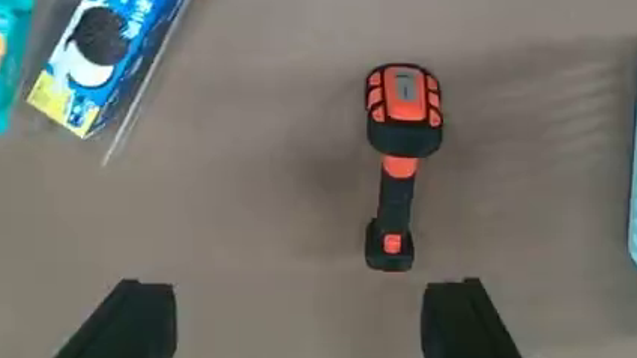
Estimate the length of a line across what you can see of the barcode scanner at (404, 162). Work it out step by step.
True size ≈ 20.1 cm
Edges: (404, 63), (404, 270)
Apparent size = 270 − 63 = 207 px
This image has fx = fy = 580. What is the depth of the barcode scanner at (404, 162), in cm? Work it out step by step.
Depth = focal length × true size ÷ apparent size = 580 × 20.1 ÷ 207 = 56.3 cm
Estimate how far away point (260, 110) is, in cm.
59.9
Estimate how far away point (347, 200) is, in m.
0.622
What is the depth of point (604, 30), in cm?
57.3
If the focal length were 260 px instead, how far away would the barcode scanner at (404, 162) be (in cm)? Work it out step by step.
Depth = focal length × true size ÷ apparent size = 260 × 20.1 ÷ 207 = 25.2 cm
